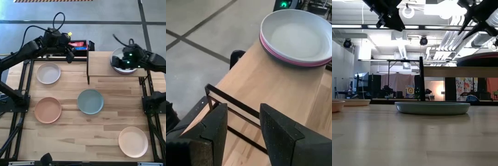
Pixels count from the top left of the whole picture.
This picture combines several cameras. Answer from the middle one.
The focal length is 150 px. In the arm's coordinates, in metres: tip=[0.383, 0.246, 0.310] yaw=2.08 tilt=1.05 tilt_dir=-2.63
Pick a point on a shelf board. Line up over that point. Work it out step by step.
Shelf board: pixel (277, 92)
Where the gripper would land: (237, 164)
Gap right in the picture ~ 0.089 m
Gap up in the picture ~ 0.141 m
Picture right, in the arm's axes = (cos(yaw), sin(yaw)) = (cos(2.08), sin(2.08)) = (-0.487, 0.873)
Picture up, in the arm's axes = (-sin(yaw), cos(yaw)) = (-0.873, -0.487)
Move = gap right * picture right + gap up * picture up = 0.089 * (-0.487, 0.873) + 0.141 * (-0.873, -0.487) = (-0.166, 0.009) m
New position = tip + move = (0.383, 0.246) + (-0.166, 0.009) = (0.217, 0.255) m
Distance to move = sqrt((-0.166)**2 + 0.009**2) = 0.166 m
Already lined up (within 0.02 m)? 0.166 >= 0.02, so no
